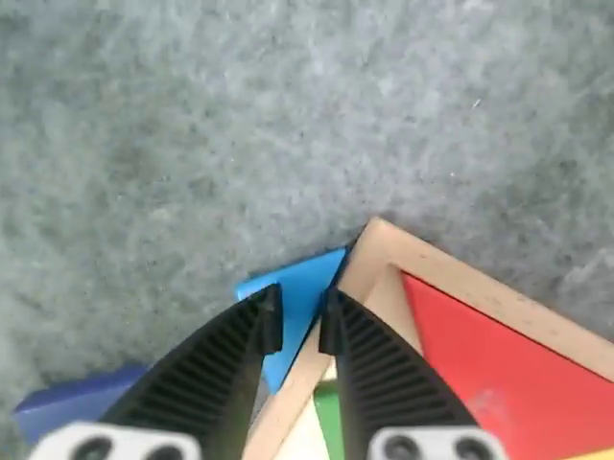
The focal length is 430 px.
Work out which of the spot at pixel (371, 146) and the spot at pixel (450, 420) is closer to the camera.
the spot at pixel (450, 420)
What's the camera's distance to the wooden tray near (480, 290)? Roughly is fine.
0.12 meters
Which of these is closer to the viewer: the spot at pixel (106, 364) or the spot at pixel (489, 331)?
the spot at pixel (489, 331)
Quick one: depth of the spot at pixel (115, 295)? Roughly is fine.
0.14 meters
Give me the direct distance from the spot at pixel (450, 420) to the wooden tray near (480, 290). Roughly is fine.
0.05 meters
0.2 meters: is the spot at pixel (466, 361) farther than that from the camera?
no
